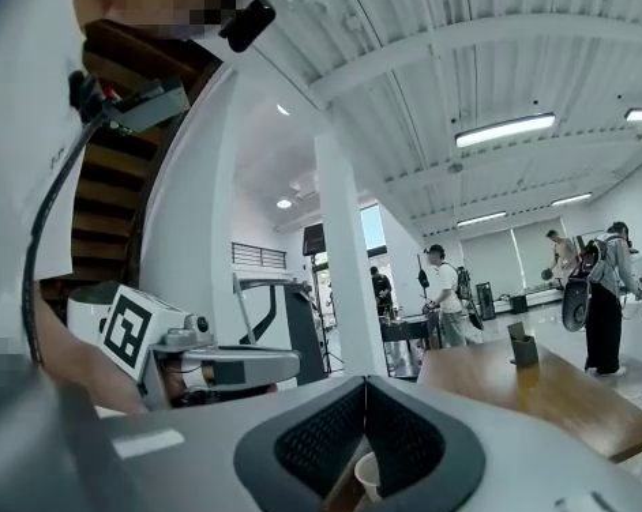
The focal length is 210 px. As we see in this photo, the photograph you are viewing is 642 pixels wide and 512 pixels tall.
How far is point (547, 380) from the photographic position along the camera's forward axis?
12.66 inches

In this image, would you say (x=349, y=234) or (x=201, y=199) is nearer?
(x=201, y=199)

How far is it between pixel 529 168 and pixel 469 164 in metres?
1.552

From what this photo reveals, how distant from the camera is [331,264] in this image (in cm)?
149.4

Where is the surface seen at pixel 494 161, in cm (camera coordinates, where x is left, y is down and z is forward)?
(-228.1, -139.1, 209.5)

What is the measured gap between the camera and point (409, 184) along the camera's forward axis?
2859mm

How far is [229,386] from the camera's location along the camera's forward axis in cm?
14.2

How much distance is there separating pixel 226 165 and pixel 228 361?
1.057 meters

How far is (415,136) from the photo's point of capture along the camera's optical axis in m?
2.162

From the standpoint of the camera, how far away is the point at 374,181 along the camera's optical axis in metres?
2.658

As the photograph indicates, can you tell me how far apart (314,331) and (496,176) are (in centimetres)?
396.6

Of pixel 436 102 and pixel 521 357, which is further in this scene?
pixel 436 102

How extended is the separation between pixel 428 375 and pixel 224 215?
1.138 metres

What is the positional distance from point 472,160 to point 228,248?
123.18 inches

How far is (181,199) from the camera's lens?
1.175 meters

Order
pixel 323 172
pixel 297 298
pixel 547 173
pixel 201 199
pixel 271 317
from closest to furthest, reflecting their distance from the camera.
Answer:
pixel 201 199 → pixel 271 317 → pixel 297 298 → pixel 323 172 → pixel 547 173

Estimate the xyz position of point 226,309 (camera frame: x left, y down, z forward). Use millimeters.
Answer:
(387, 210, 813)

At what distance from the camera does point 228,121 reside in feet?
3.363

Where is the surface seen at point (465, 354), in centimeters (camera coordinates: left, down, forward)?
(-71.6, 50.1, 80.3)

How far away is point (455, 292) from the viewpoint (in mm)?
2144

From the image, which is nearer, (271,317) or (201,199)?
(201,199)

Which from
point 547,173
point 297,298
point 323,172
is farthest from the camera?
point 547,173

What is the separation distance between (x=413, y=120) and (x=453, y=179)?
5.299 ft
